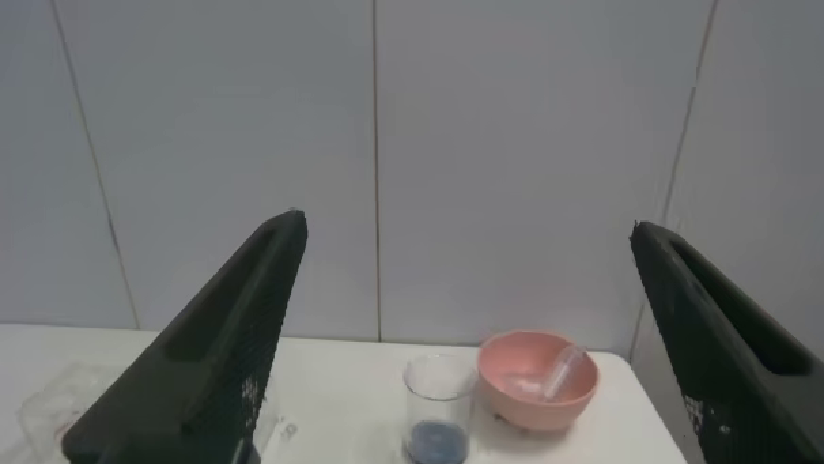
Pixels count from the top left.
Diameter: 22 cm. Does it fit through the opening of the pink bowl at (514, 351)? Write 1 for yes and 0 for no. 0
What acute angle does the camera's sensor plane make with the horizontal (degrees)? about 70°
